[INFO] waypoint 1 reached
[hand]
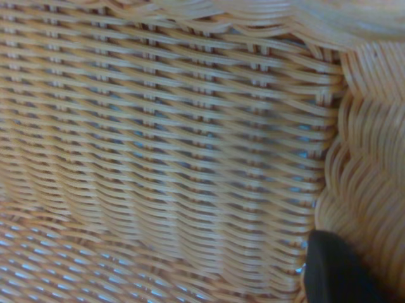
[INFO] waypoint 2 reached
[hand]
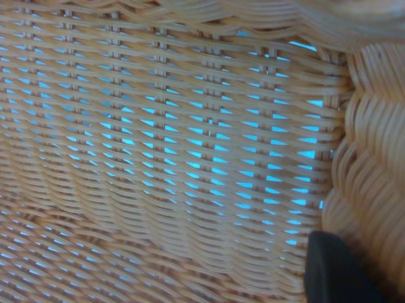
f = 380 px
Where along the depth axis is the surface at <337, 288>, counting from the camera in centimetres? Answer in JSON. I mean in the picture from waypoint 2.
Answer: {"value_cm": 9.0}
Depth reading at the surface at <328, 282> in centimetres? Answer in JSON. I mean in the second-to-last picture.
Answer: {"value_cm": 9.4}
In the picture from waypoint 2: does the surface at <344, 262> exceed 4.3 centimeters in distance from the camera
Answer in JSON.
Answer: {"value": true}
